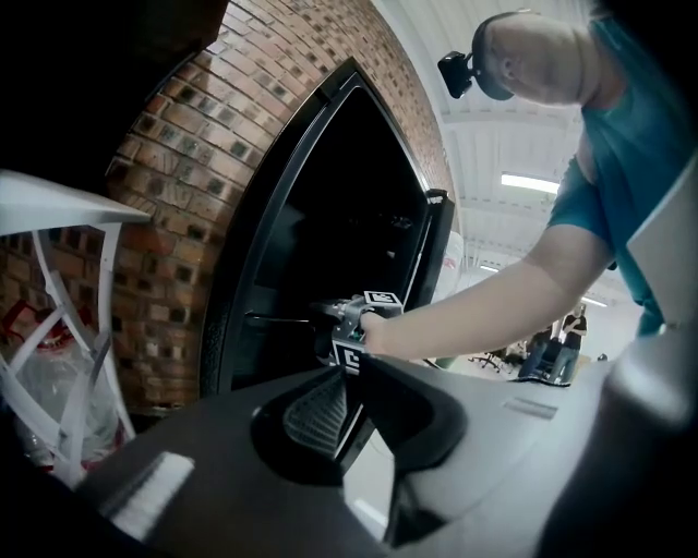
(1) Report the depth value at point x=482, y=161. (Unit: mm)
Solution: 1589 mm
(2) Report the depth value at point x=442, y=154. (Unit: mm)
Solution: 1287 mm
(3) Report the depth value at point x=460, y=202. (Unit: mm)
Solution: 2520 mm
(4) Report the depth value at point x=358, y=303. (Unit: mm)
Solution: 270 mm
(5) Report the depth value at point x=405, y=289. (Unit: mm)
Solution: 358 mm
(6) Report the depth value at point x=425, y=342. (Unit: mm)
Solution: 197 mm
